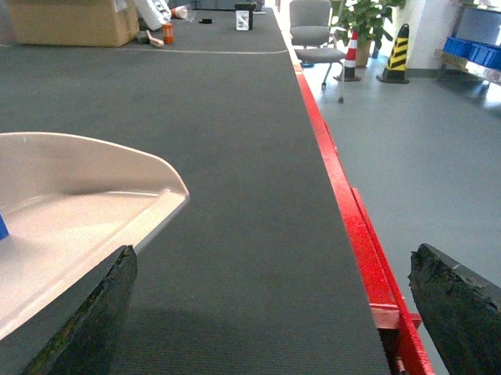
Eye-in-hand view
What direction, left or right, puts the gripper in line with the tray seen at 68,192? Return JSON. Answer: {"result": "left"}
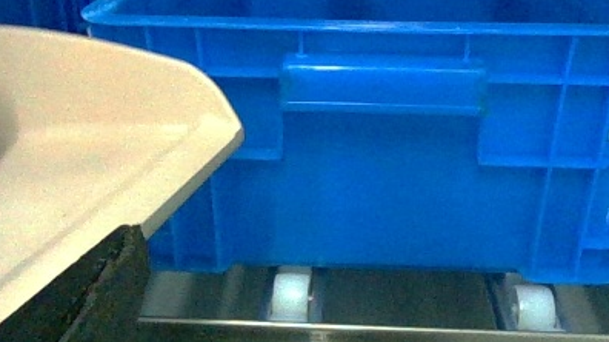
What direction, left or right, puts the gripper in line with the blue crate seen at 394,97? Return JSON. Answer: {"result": "right"}
